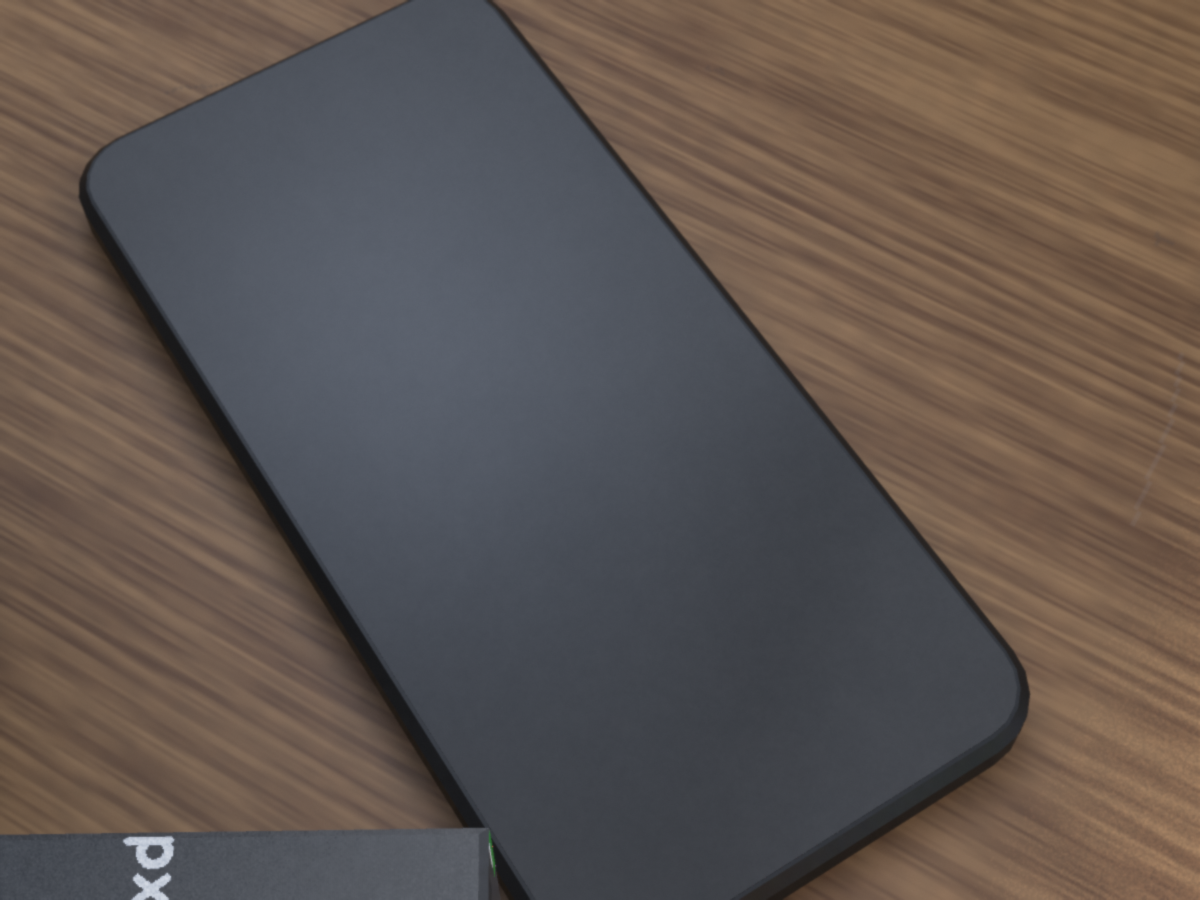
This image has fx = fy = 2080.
Question: the depth at pixel (184, 298)? Roughly is fine.
Answer: Around 304 mm

Question: distance pixel (441, 816) and pixel (685, 270)
Roughly is fine.
Answer: Around 88 mm

Question: Give an estimate of the distance between pixel (1059, 647) and pixel (679, 781). Roughly is fine.
Answer: Around 58 mm

Question: what depth is pixel (1059, 647) at
Roughly is fine.
Answer: Around 285 mm

Question: distance pixel (548, 814) and pixel (1088, 414)
Roughly is fine.
Answer: Around 101 mm

